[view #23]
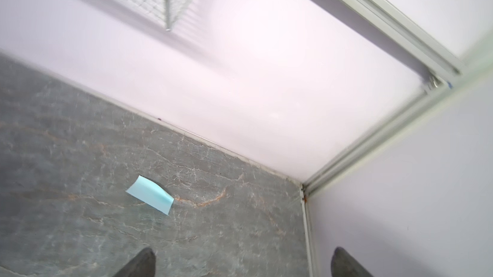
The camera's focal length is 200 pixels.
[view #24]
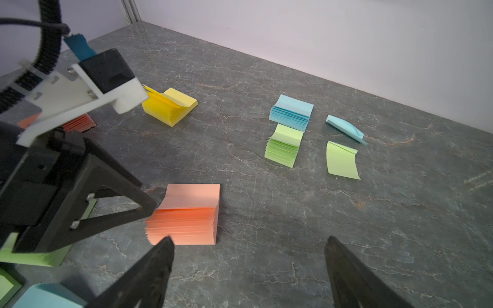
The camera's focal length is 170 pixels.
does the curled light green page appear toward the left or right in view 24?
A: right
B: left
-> A
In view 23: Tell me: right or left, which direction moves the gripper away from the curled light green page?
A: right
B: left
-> A
